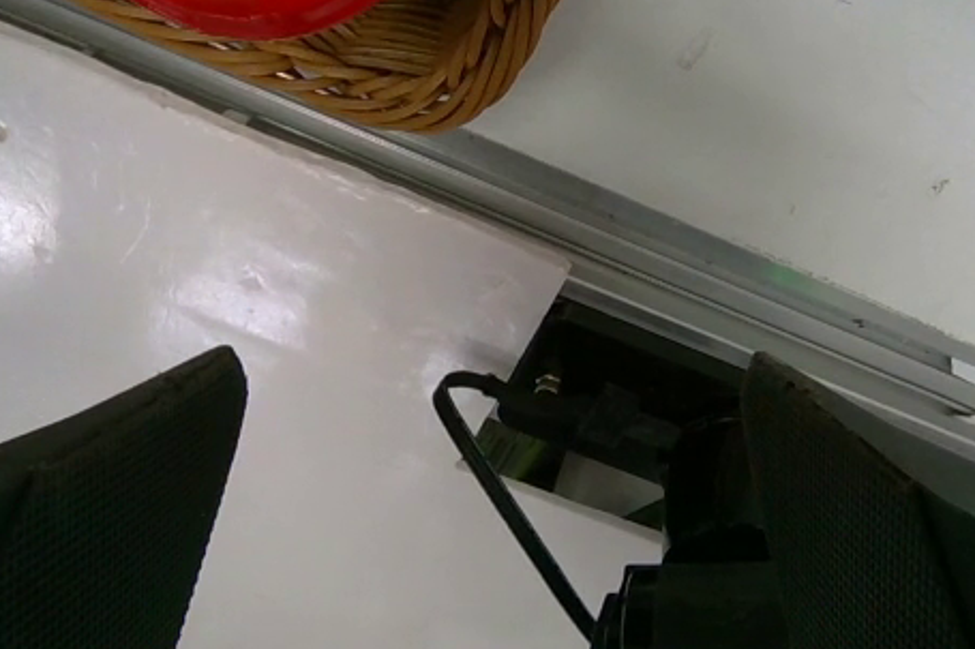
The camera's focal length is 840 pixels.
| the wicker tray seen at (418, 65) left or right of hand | left |
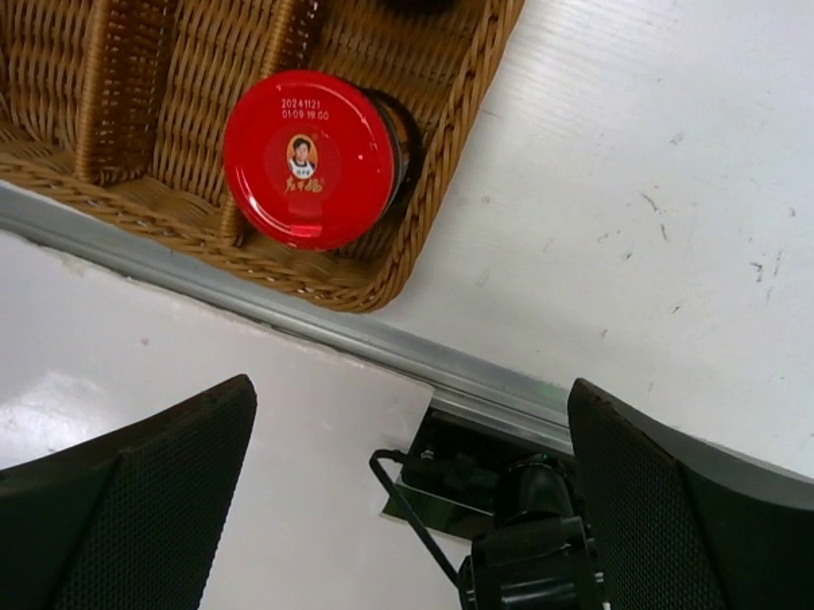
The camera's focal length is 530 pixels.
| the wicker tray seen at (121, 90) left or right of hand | left |
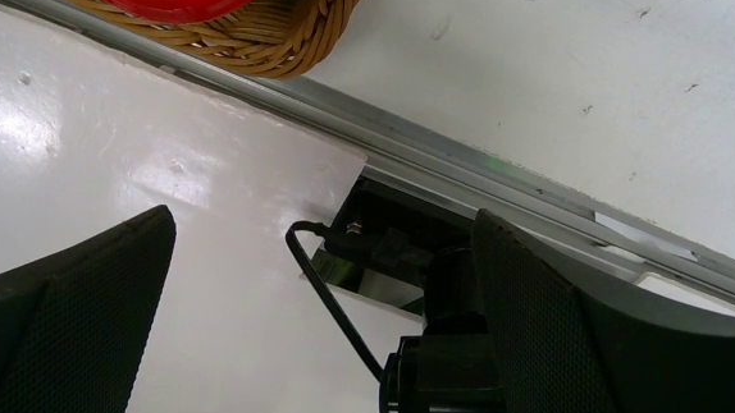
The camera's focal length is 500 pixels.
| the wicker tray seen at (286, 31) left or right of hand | left |
